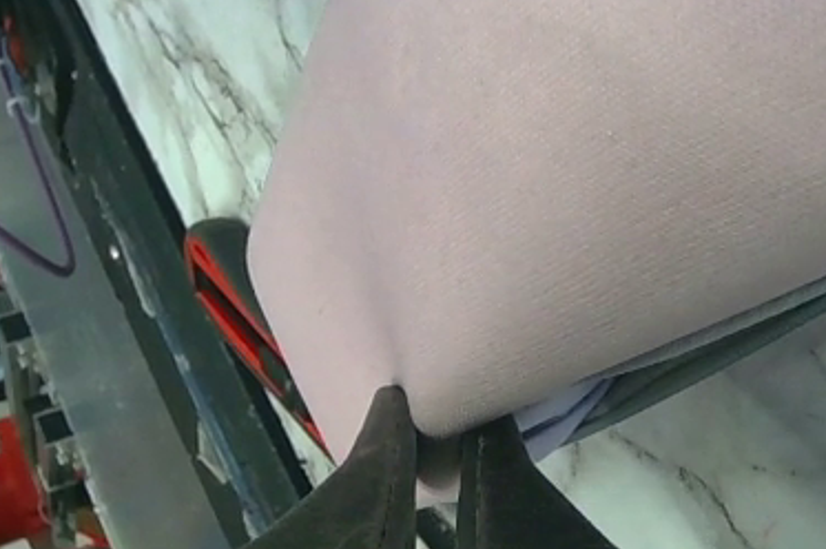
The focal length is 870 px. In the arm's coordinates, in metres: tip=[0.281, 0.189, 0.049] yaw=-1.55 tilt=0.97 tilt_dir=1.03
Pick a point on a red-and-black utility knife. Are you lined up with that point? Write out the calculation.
Red-and-black utility knife: pixel (215, 244)
Spot straight below the gripper: (624, 337)
Offset right in the picture ≈ -0.186 m
Offset up in the picture ≈ -0.032 m (measured in the arm's xy plane; from this camera angle, the point appears above the landing spot)
Picture right, in the arm's axes = (cos(yaw), sin(yaw)) = (cos(-1.55), sin(-1.55)) = (0.021, -1.000)
Picture up, in the arm's axes = (-sin(yaw), cos(yaw)) = (1.000, 0.021)
Move = offset right × picture right + offset up × picture up = -0.186 × (0.021, -1.000) + (-0.032) × (1.000, 0.021) = (-0.036, 0.185) m
Target = tip + move = (0.281, 0.189) + (-0.036, 0.185) = (0.245, 0.374) m
Distance to move = √((-0.036)² + 0.185²) = 0.188 m
Lined up (within 0.02 m)? 0.188 ≥ 0.02, so no
